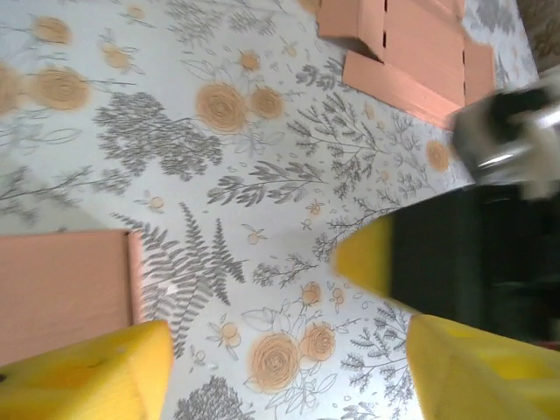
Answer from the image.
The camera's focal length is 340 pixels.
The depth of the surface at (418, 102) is 385 millimeters.
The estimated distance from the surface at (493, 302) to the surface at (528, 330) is 17 millimeters.
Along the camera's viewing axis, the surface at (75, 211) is 202 millimeters out.
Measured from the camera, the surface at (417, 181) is 367 millimeters away.
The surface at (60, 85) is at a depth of 211 millimeters.
